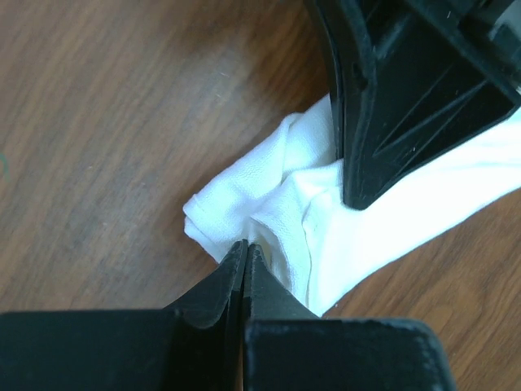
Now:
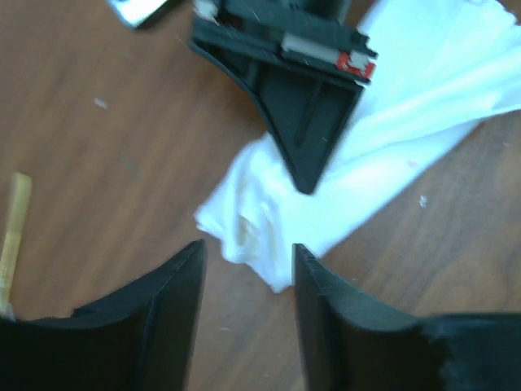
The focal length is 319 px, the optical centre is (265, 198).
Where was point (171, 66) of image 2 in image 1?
out of view
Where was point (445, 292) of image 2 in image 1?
[427, 312]
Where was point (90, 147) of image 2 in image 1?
out of view
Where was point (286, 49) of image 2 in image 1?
moved
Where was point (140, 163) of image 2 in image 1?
[6, 134]
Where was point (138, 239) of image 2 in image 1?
[16, 261]
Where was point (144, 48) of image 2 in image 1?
out of view
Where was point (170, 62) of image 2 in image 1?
out of view
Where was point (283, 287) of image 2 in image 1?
hidden
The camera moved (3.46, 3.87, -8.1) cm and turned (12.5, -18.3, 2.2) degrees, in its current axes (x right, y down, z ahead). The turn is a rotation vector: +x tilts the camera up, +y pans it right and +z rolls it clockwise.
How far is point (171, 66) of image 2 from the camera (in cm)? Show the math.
Same point in image 1: out of view, so can't triangulate
Depth ≈ 26.5 cm
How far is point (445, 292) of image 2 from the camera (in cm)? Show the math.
Same point in image 1: (427, 312)
Lens distortion: small
Without the rotation = (427, 312) rotated by (-12.5, 18.3, -2.2) degrees = (633, 437)
Parallax in x = 633 - 445 = 188 px
Pixels from centre = 633 - 265 = 368 px
Depth = (focal length · move right - pixels from centre · move ahead) / parallax = (319 · 3.46 - 368 · (-8.1)) / 188 = (1103.74 - (-2980.8)) / 188 = 4084.54 / 188 = 21.7 cm
